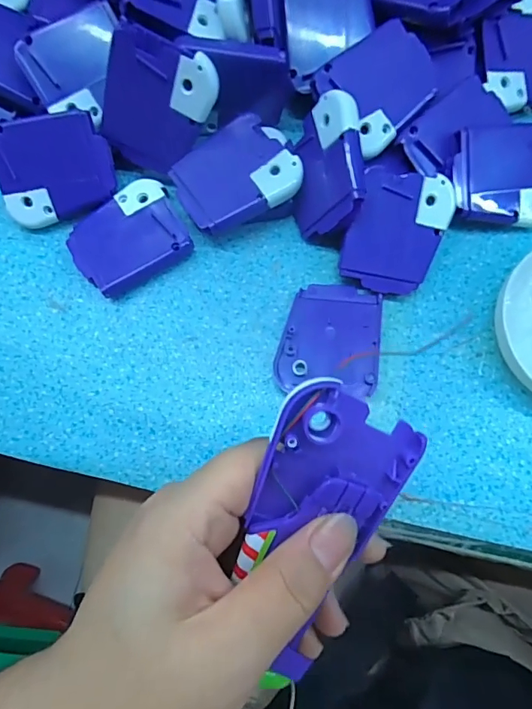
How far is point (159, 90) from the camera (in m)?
0.221
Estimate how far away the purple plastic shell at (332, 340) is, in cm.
23.4
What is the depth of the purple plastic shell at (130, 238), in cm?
24.2
